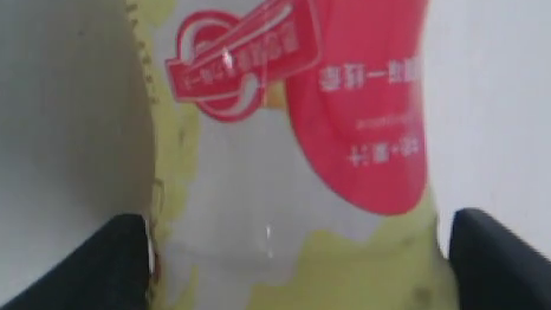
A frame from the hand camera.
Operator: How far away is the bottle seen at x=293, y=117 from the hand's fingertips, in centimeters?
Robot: It measures 4cm.
